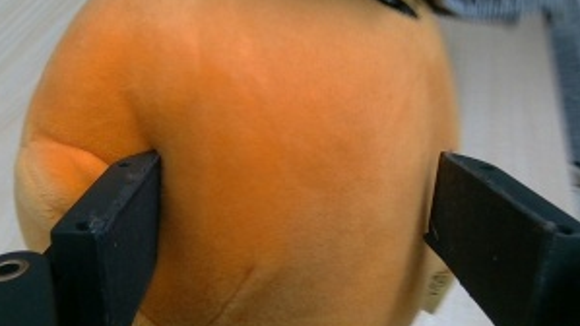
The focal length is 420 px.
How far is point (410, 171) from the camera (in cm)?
8.7
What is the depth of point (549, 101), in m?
0.216
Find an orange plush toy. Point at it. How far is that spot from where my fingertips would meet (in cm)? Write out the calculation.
Where the fingertips would meet: at (297, 179), depth ≈ 11.4 cm
Orange plush toy: at (268, 94), depth ≈ 8.2 cm
Ahead = object depth - fingertip depth = 8.2 - 11.4 = -3.2 cm
Right of the fingertips ≈ -0.8 cm
Down from the fingertips ≈ -1.9 cm
Distance = sqrt(ahead^2 + right^2 + down^2) = sqrt((-3.2)^2 + (-0.8)^2 + (-1.9)^2) = 3.8 cm
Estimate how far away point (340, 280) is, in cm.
8.4
